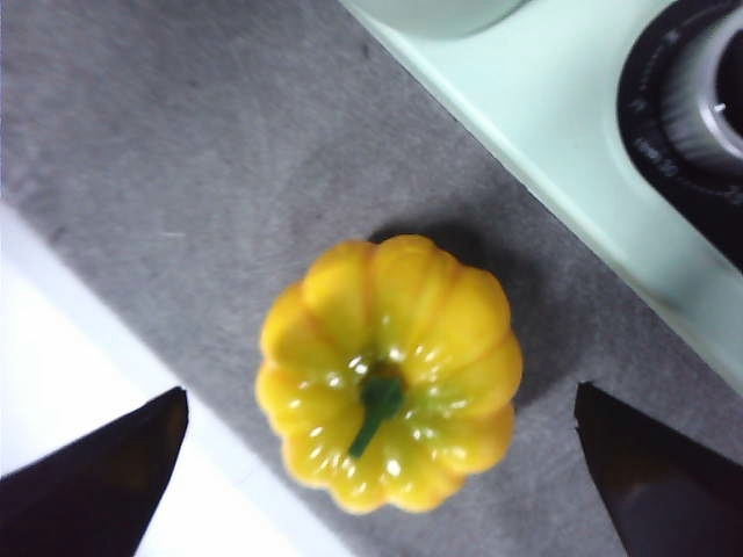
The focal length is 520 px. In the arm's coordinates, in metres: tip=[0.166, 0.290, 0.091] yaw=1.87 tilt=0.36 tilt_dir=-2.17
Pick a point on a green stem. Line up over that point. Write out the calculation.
Green stem: pixel (380, 391)
Where the gripper would land: (402, 375)
Gap right in the image ~ -0.006 m
Gap up in the image ~ -0.005 m
Image right, in the arm's axes = (cos(yaw), sin(yaw)) = (cos(1.87), sin(1.87)) = (-0.295, 0.956)
Image up, in the arm's axes = (-sin(yaw), cos(yaw)) = (-0.956, -0.295)
Move = gap right * image right + gap up * image up = -0.006 * (-0.295, 0.956) + (-0.005) * (-0.956, -0.295) = (0.007, -0.004) m
New position = tip + move = (0.166, 0.290) + (0.007, -0.004) = (0.173, 0.286) m
Length of the move = sqrt(0.007**2 + (-0.004)**2) = 0.008 m
Lined up before moving (within 0.02 m)? 0.008 < 0.02, so yes
